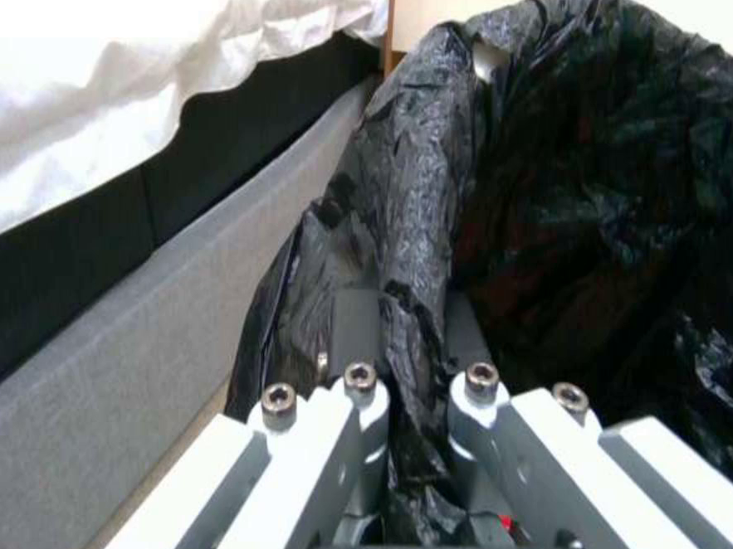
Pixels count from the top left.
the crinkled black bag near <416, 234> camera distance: 10.8 centimetres
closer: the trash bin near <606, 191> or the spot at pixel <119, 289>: the trash bin near <606, 191>
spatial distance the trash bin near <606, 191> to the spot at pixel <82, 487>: 46.5 centimetres
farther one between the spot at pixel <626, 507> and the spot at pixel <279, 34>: the spot at pixel <279, 34>
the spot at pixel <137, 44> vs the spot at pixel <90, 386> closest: the spot at pixel <137, 44>
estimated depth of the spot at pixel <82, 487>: 37.7 centimetres
